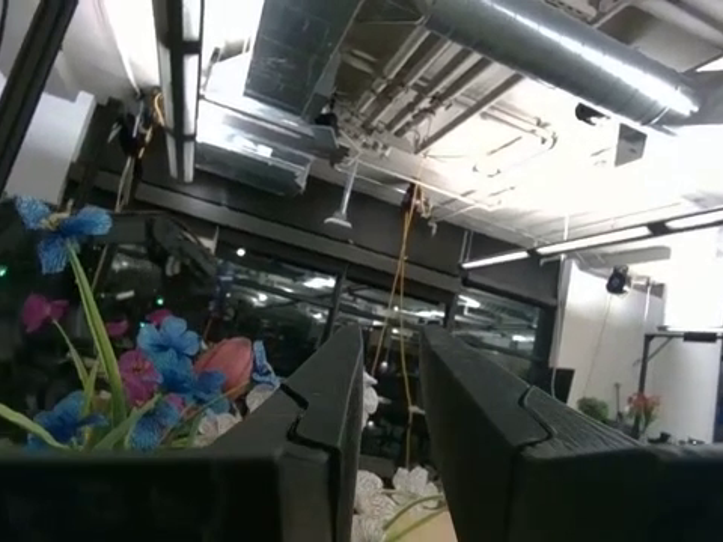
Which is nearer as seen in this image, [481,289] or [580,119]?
[580,119]

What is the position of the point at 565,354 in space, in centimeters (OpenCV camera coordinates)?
(207.0, 84.6, 499.4)

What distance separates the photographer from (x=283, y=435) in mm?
61

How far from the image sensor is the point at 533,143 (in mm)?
3550

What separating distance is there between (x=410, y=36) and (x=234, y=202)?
8.738 feet

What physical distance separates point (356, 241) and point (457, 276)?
1126mm

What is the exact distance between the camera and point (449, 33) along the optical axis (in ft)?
6.666

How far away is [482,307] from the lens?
5185 mm

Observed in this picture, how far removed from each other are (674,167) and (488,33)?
76.45 inches

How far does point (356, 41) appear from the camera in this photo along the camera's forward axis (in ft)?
9.633

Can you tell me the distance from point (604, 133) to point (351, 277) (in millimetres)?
2640

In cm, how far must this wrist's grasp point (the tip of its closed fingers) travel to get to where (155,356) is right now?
21.4

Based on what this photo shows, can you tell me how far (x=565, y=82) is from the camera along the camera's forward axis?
7.199 feet

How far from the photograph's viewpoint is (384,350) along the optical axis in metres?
4.948

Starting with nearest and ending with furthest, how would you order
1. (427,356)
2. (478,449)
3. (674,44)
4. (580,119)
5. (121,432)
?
1. (478,449)
2. (427,356)
3. (121,432)
4. (674,44)
5. (580,119)

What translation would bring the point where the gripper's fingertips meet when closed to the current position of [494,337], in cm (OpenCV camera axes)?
(138.5, 68.1, 504.8)

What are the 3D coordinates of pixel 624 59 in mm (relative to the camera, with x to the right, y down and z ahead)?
(1163, -935, 2155)

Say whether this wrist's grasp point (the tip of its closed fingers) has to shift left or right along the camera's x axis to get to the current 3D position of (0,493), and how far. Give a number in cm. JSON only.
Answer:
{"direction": "left", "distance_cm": 3.5}

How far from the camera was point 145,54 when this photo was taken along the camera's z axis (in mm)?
3290

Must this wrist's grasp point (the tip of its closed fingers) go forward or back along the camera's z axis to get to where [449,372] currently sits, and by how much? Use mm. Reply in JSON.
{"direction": "back", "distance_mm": 26}

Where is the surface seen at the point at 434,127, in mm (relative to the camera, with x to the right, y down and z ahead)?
(541, -1064, 3628)

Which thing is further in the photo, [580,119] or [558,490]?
[580,119]

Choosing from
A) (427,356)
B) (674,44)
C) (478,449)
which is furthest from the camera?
(674,44)

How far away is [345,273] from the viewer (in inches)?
196.30

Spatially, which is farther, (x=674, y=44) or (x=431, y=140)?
(x=431, y=140)

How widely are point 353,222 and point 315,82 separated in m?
2.481

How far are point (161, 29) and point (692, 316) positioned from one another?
16.685 ft
